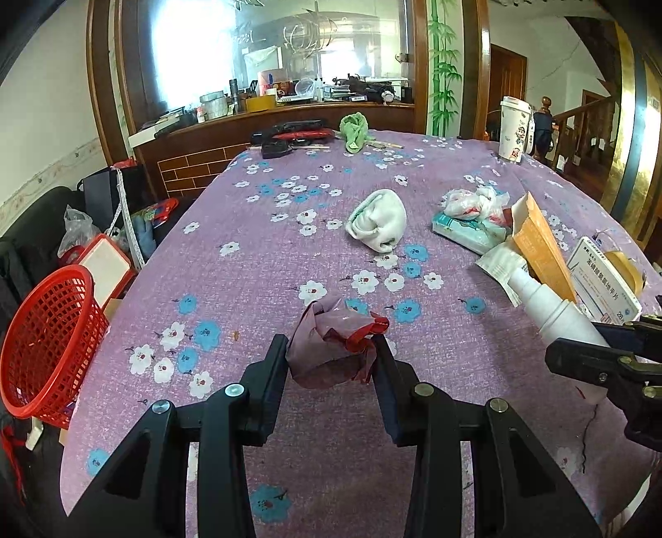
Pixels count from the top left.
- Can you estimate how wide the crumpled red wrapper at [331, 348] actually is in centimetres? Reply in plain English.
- The real width of the crumpled red wrapper at [331, 348] is roughly 3.5 centimeters.
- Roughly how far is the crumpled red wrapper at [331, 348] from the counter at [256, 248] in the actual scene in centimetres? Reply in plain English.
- From the crumpled red wrapper at [331, 348] to the counter at [256, 248] it is 18.8 centimeters.
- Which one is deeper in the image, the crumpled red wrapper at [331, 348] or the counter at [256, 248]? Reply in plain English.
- Checking the counter at [256, 248] against the crumpled red wrapper at [331, 348], the farther from the camera turns out to be the counter.
